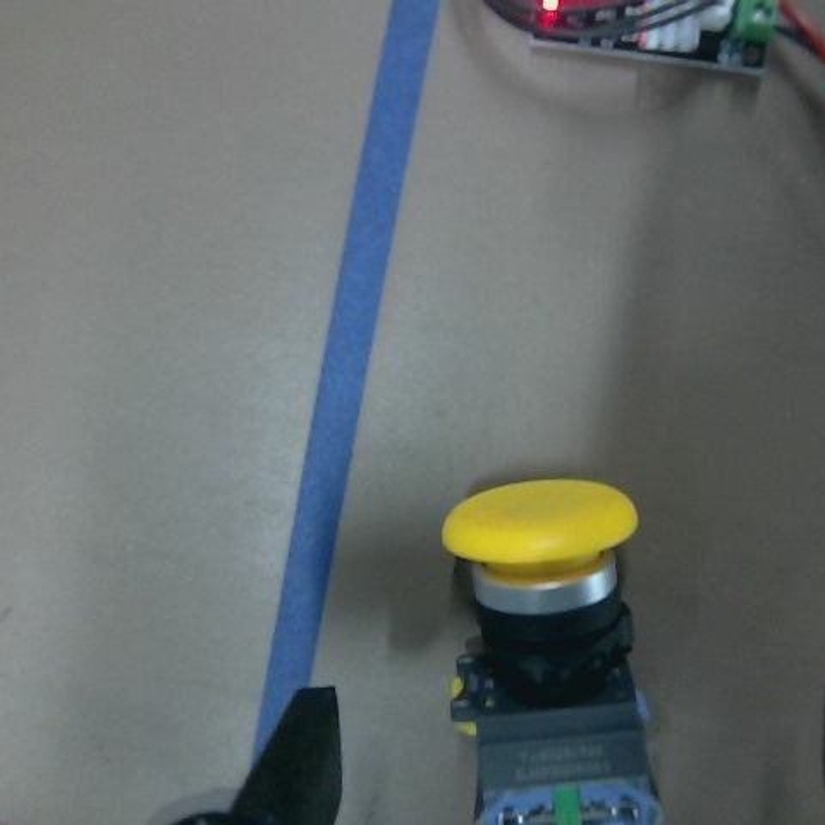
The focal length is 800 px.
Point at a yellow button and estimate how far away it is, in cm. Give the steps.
Position in the image: (556, 523)
Opposite edges: (446, 524), (636, 524)
Apparent size = 636 − 446 = 190 px
True size ≈ 3.7 cm
Distance from the camera = focal length × true size ÷ apparent size = 800 × 3.7 ÷ 190 = 15.6 cm
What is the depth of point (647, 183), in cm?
17.4
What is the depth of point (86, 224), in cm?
17.4
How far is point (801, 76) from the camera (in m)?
0.17
